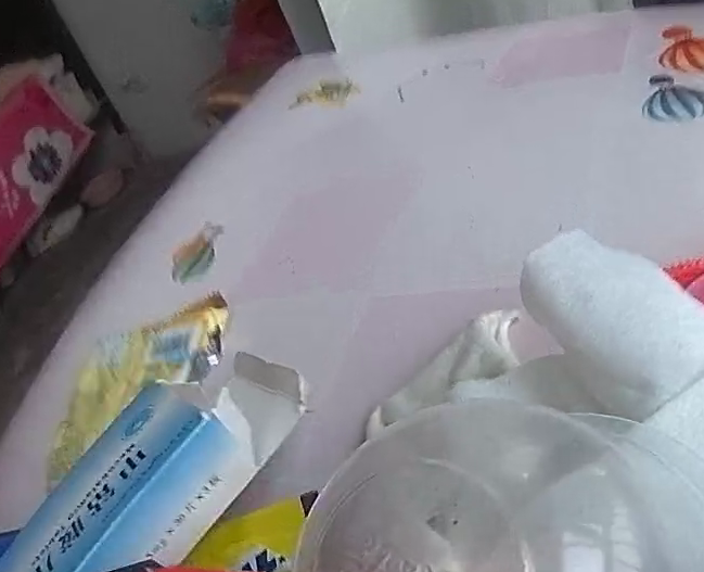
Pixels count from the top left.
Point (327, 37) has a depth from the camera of 75.6 cm.
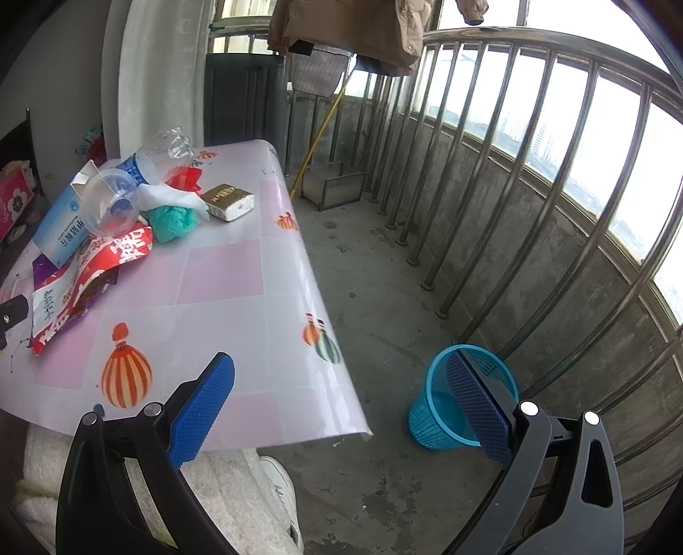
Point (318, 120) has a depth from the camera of 147.0 cm.
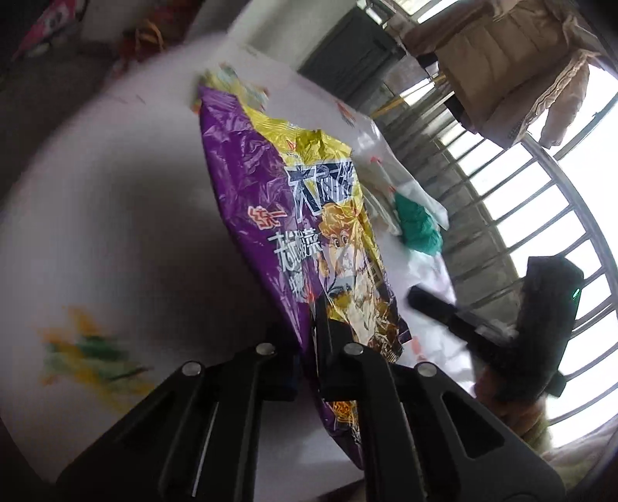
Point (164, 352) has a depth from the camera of 9.6 cm.
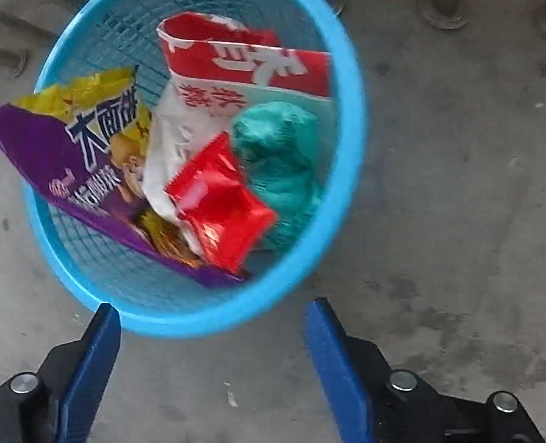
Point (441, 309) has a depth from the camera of 35.4 cm.
